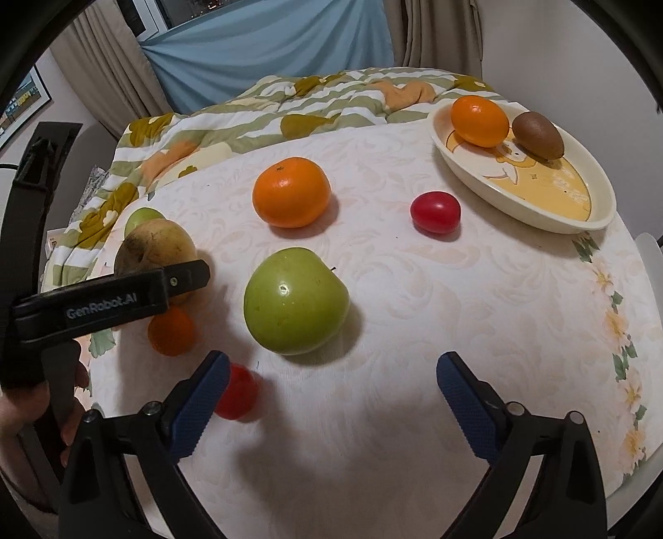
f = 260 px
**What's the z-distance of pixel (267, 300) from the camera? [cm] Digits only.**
11.2

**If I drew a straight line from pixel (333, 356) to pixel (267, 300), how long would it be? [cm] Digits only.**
5.3

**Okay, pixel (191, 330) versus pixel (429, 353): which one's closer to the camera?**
pixel (429, 353)

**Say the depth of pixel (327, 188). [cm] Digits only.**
17.3

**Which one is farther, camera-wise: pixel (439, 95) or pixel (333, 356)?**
pixel (439, 95)

